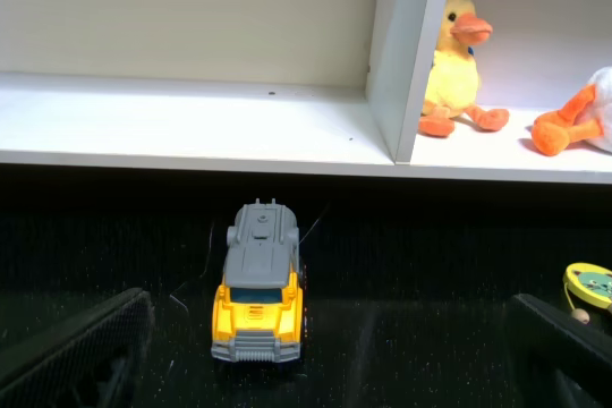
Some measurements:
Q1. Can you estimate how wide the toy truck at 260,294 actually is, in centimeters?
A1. Approximately 5.3 centimeters.

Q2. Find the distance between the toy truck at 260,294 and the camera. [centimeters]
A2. Approximately 23.1 centimeters.

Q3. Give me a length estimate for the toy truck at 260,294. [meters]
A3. Approximately 0.105 meters.

